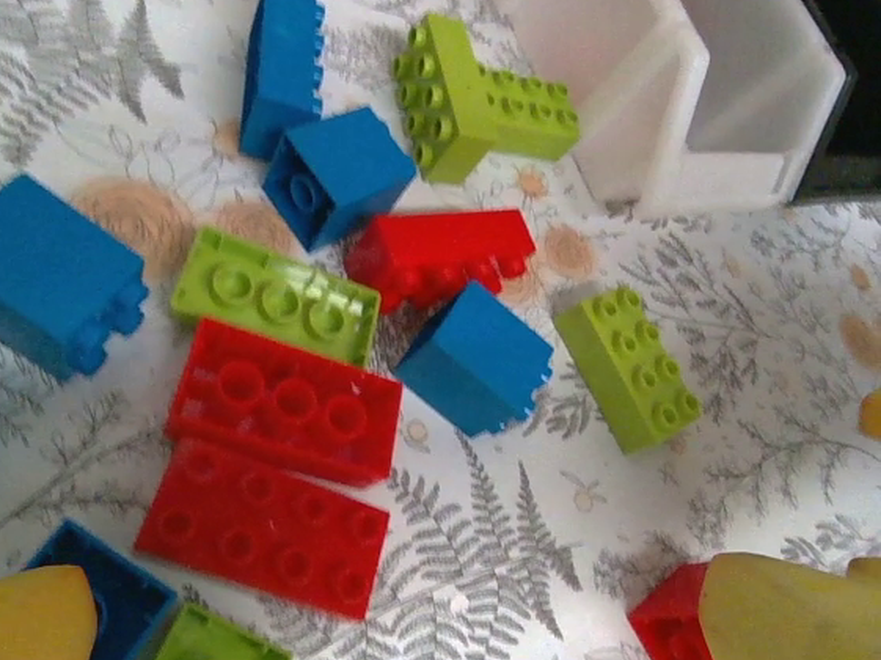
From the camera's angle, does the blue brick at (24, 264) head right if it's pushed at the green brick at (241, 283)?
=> Yes.
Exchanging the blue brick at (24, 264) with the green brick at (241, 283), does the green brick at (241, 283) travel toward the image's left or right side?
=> Left.
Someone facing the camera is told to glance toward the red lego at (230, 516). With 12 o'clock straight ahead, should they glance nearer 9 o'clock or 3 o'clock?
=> 3 o'clock.
